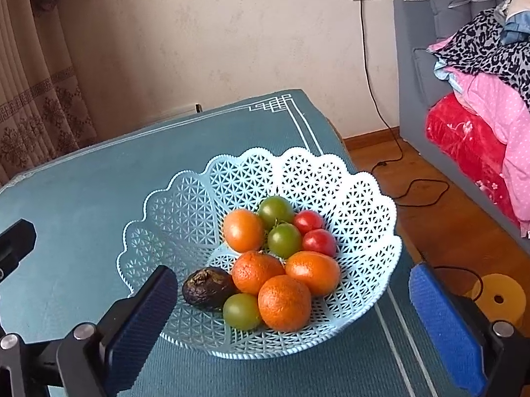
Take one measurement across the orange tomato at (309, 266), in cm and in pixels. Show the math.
Actual size ≈ 3.9 cm
Edges: (294, 254), (336, 287)
Size in the image = √((336 - 294)² + (287 - 254)²) = 53 px
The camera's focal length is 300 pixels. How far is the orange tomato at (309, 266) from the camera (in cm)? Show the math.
Distance from the camera = focal length · actual size / size in the image = 300 · 3.9 / 53 = 22.1 cm
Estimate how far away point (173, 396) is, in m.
0.166
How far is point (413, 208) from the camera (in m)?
1.325
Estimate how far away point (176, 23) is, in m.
1.236
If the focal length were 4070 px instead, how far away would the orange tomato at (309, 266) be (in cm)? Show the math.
Distance from the camera = focal length · actual size / size in the image = 4070 · 3.9 / 53 = 299.5 cm
